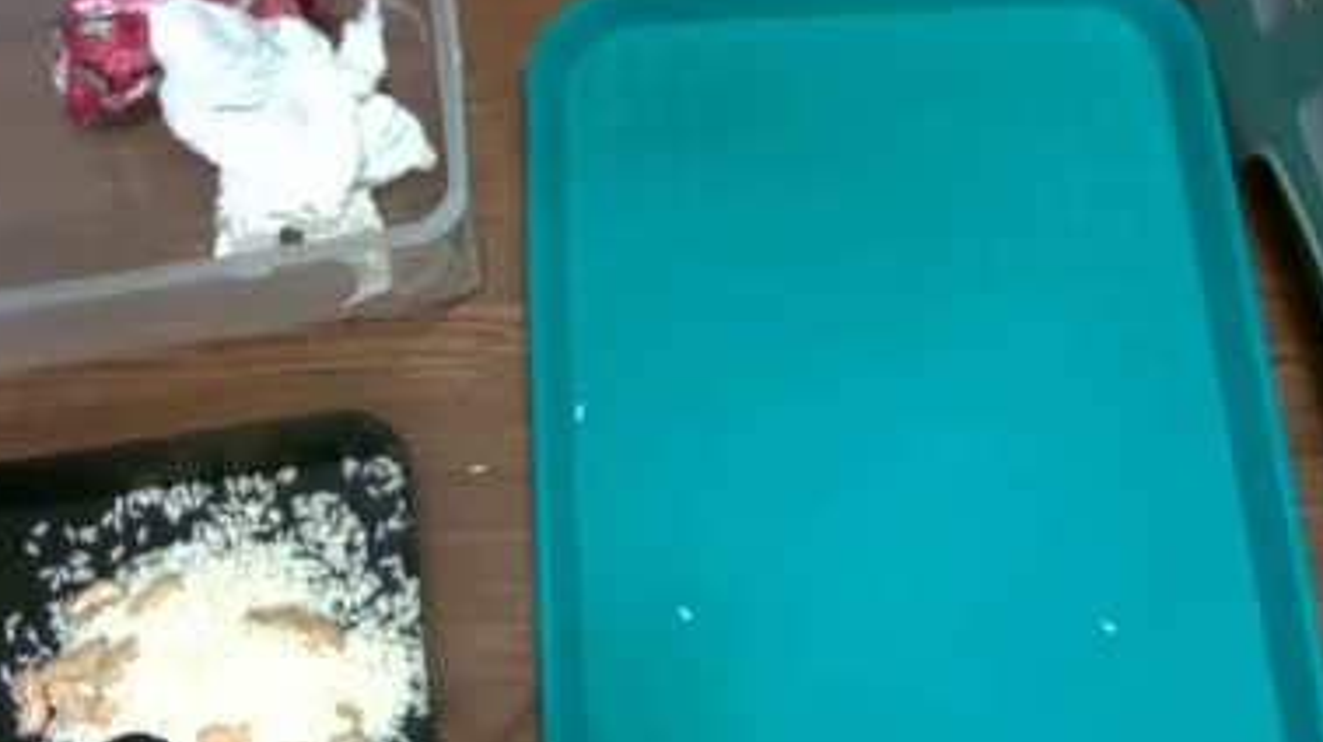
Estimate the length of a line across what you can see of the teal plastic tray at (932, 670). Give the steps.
Physical size ≈ 30.3 cm
Edge pixels: (536, 494), (1283, 450)
Size in pixels = √((1283 - 536)² + (494 - 450)²) = 748 px
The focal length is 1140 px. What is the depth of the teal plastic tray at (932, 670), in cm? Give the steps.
Distance from the camera = focal length × physical size / size in pixels = 1140 × 30.3 / 748 = 46.2 cm
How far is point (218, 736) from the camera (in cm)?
42.1
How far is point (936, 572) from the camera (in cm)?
45.8
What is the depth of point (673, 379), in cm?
47.5
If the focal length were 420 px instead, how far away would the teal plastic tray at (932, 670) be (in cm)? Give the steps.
Distance from the camera = focal length × physical size / size in pixels = 420 × 30.3 / 748 = 17.0 cm
